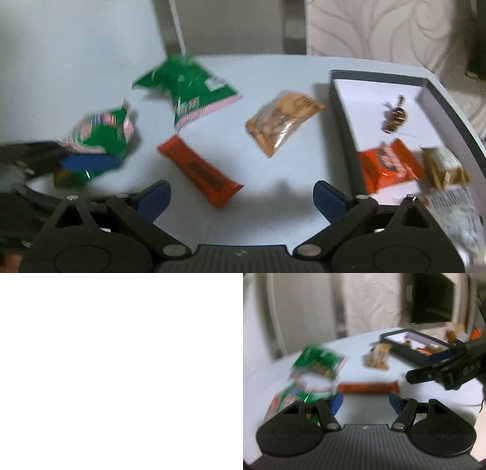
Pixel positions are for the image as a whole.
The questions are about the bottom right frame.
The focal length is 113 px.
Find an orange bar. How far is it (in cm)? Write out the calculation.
Location: (369, 388)
Edges: (338, 388), (398, 387)
Size in pixels = √((398 − 338)² + (388 − 387)²) = 60 px
True size ≈ 11.8 cm
Depth = focal length × true size / size in pixels = 113 × 11.8 / 60 = 22.2 cm
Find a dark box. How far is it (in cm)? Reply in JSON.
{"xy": [407, 353], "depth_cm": 29.3}
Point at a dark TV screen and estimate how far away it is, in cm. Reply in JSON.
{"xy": [431, 301], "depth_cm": 66.8}
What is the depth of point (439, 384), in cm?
21.5
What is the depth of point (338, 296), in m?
0.411
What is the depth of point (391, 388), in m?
0.205
